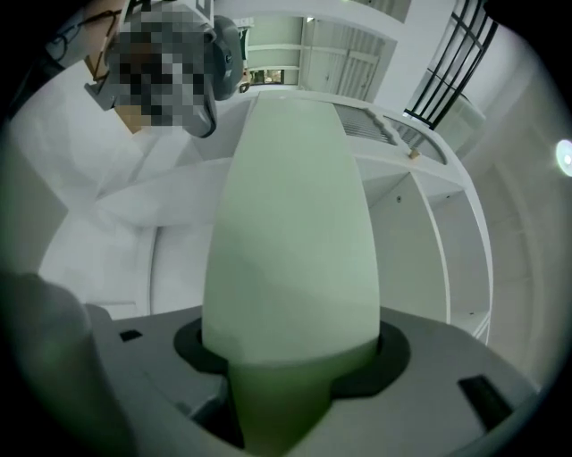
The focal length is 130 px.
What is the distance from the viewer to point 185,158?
13.17 inches

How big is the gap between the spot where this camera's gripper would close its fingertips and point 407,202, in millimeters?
306

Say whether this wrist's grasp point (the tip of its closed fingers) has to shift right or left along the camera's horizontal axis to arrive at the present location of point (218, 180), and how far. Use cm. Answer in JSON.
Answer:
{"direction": "left", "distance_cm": 12.2}

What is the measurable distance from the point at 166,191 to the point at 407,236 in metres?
0.526

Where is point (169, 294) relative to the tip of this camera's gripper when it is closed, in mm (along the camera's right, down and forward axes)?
(-390, 162, 230)

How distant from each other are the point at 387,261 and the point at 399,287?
0.233ft

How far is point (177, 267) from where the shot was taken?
36.6 centimetres

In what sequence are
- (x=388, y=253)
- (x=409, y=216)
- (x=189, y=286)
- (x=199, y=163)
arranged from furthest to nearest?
(x=189, y=286)
(x=388, y=253)
(x=409, y=216)
(x=199, y=163)

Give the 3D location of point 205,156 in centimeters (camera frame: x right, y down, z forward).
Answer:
(-33.5, -29.7, 45.3)

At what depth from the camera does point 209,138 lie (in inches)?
14.90

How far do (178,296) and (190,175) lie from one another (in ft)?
1.271

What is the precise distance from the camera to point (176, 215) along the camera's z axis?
328 mm

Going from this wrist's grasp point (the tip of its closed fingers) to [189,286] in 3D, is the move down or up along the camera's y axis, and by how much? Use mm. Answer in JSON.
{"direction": "down", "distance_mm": 123}

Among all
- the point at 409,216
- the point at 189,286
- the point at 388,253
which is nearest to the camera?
the point at 409,216

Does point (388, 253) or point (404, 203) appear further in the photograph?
point (388, 253)

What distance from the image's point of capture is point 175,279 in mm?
353

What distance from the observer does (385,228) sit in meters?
0.300

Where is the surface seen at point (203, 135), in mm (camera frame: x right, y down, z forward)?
(-90, -101, 111)

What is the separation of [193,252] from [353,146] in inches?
19.92

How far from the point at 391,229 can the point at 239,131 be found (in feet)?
1.771

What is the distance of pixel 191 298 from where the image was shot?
33.6cm

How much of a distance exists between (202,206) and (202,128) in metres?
0.240

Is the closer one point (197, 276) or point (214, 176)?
point (214, 176)

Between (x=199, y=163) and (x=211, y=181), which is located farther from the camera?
(x=211, y=181)

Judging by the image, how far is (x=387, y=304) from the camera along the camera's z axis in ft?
0.899

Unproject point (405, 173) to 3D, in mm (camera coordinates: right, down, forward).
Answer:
(243, -118, 214)

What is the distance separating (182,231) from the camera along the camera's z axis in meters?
0.400
